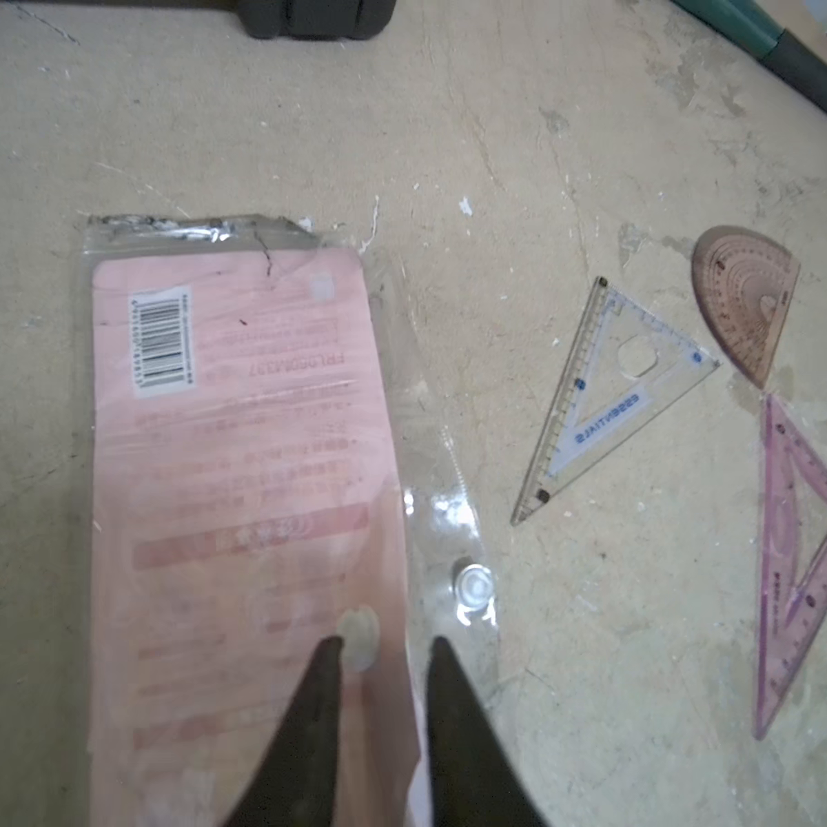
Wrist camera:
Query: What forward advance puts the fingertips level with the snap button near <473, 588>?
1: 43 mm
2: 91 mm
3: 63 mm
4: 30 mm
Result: 1
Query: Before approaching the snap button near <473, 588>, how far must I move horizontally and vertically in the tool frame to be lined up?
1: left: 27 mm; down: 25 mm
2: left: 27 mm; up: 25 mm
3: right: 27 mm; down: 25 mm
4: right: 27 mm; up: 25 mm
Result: 3
